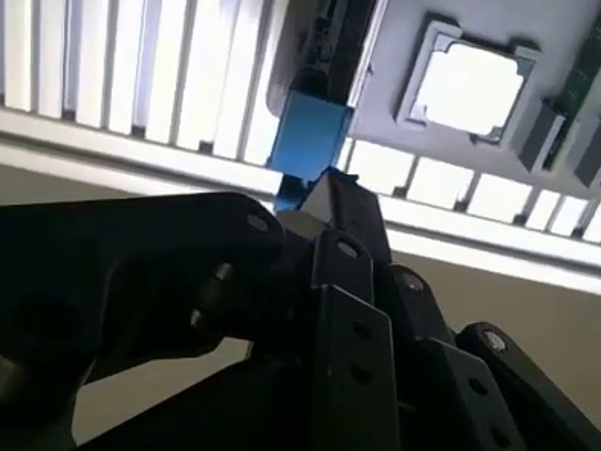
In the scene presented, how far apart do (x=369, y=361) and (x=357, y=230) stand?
0.054 metres

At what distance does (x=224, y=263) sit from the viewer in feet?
0.347

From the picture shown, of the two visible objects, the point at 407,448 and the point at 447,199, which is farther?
the point at 447,199

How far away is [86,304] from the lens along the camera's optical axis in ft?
0.256

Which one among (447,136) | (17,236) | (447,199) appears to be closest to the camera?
(17,236)

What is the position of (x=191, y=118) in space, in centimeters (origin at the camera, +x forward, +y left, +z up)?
(35.4, 6.3, 6.2)

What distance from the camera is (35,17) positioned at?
1.084ft

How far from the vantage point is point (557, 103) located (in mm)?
325

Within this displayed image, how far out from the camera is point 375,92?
33.0cm

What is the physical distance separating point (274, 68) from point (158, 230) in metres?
0.248

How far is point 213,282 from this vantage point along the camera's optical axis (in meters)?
0.106

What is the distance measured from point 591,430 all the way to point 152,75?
0.989 ft

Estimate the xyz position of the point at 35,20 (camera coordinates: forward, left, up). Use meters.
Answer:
(0.331, 0.143, 0.111)

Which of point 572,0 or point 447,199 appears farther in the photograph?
point 447,199

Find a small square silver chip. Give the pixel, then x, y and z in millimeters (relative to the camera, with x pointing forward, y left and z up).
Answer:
[473, 87], at (315, -91, 72)

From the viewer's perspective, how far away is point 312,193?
0.521ft

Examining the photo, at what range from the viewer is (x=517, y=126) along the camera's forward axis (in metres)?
0.332
